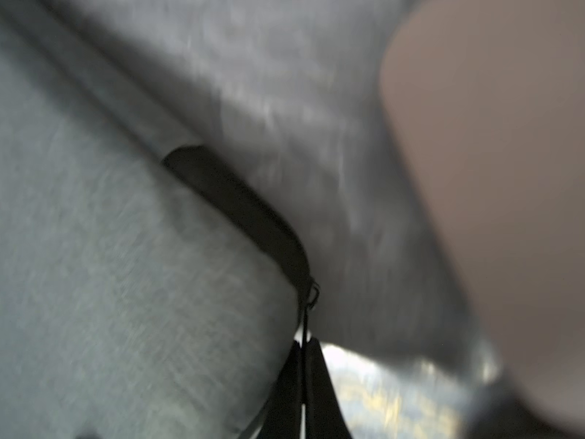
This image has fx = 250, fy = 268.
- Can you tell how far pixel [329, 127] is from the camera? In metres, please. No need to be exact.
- Roughly 0.09 metres from the viewpoint.
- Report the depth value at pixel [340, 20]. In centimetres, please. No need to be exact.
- About 8 centimetres.
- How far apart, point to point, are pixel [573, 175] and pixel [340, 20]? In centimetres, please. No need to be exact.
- Straight line: 8 centimetres.
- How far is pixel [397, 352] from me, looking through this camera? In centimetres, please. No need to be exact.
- The camera is 9 centimetres from pixel [397, 352].
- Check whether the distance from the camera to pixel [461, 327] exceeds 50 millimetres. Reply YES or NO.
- YES
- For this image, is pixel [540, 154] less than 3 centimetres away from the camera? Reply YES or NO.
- NO
